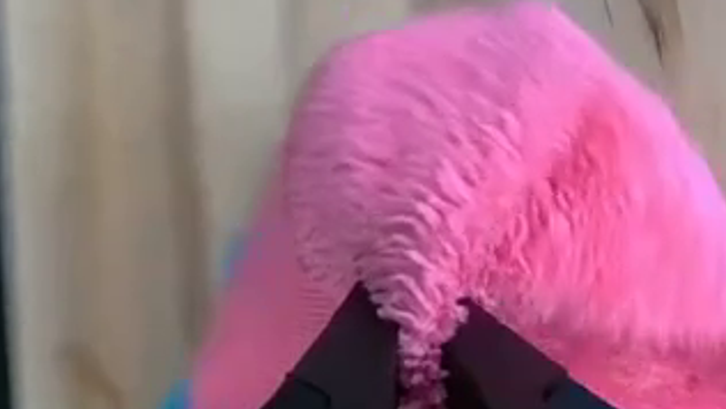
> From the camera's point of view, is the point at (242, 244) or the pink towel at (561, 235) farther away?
The point at (242, 244), it's more distant.
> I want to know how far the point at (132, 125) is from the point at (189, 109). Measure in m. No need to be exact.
It's about 0.03 m.
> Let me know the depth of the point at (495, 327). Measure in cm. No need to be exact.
9 cm or so.
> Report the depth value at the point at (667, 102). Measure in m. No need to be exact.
Around 0.24 m.
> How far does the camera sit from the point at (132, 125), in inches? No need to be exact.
12 in, roughly.
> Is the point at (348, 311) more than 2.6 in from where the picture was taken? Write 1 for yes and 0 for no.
1
